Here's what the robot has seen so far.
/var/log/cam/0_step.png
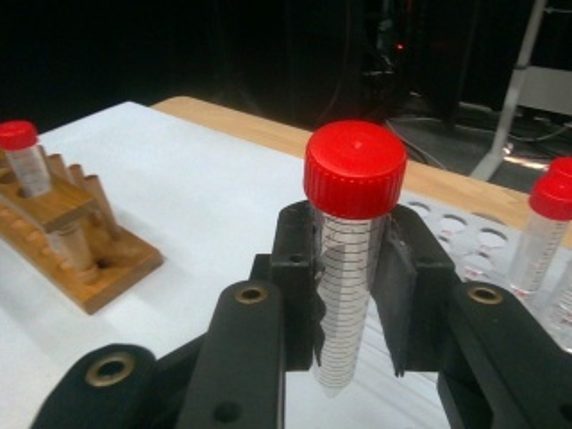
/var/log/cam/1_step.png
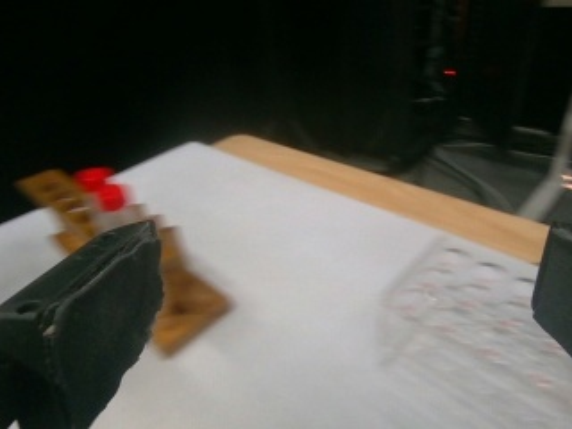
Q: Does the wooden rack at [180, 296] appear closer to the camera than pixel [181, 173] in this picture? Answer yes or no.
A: Yes
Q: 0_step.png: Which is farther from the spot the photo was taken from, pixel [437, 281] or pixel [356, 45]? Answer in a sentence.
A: Pixel [356, 45] lies farther out.
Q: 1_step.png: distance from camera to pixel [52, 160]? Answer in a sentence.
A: Its depth is about 98.5 centimeters.
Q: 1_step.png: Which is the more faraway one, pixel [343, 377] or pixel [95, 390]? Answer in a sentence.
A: My answer is pixel [343, 377].
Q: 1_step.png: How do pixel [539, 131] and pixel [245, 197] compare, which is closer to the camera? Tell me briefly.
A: pixel [245, 197]
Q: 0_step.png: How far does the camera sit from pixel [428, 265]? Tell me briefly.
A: Looks like 7.1 centimeters.
